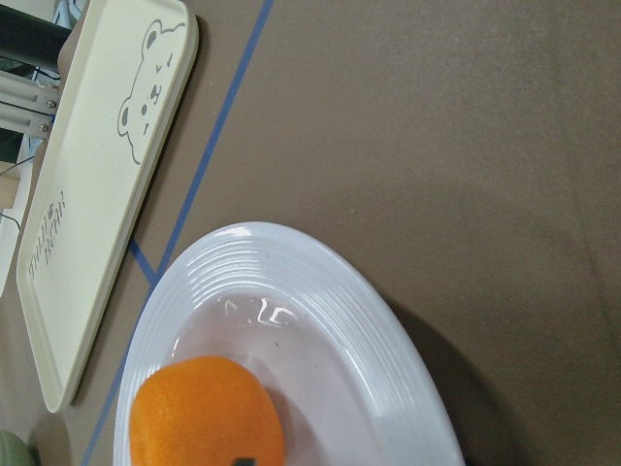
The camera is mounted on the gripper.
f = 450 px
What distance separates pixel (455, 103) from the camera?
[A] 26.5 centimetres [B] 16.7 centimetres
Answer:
[B] 16.7 centimetres
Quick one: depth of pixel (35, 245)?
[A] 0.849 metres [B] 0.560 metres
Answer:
[B] 0.560 metres
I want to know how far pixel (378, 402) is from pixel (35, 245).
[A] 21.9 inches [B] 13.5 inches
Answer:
[A] 21.9 inches
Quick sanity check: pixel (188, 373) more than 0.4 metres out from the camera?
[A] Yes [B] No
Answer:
[B] No
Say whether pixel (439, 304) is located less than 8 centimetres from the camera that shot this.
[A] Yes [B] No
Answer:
[B] No
